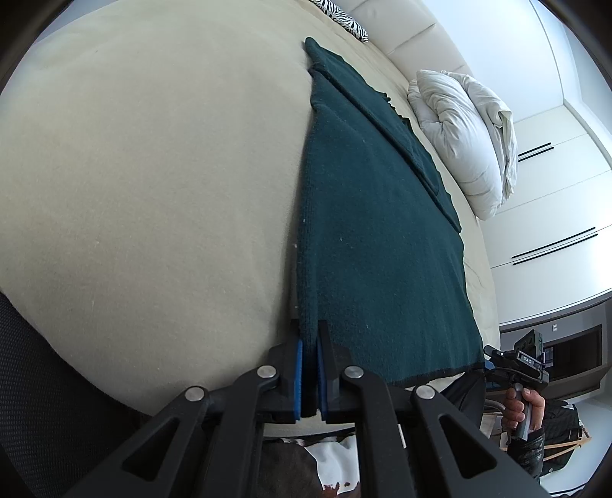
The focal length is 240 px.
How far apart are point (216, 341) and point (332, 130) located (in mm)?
190

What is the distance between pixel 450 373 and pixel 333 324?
22.5 centimetres

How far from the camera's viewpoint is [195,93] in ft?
0.337

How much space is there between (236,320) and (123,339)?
48 mm

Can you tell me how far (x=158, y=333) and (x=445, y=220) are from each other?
46.8cm

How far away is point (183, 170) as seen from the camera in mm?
91

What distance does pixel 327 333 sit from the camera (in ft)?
0.359

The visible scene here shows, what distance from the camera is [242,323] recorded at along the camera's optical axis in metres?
0.096

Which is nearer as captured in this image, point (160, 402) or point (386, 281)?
point (160, 402)

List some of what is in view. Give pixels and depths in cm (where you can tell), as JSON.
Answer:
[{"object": "zebra pillow", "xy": [344, 19]}, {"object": "dark green cloth", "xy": [375, 230], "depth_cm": 19.0}, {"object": "cream bed", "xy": [153, 171], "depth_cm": 8.1}, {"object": "white rolled duvet", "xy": [467, 134], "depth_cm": 55.4}]

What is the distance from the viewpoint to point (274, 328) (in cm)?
10.6

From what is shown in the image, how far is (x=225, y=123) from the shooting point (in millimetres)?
113

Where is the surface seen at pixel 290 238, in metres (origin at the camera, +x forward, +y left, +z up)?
(0.126, 0.009, 0.014)

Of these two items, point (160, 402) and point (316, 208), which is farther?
point (316, 208)

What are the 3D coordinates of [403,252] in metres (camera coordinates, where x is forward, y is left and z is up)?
(0.214, -0.093, 0.013)

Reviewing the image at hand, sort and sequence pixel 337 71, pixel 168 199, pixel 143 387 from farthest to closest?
pixel 337 71 > pixel 168 199 > pixel 143 387

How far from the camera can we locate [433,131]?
64.2cm

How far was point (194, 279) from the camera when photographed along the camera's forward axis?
86 millimetres
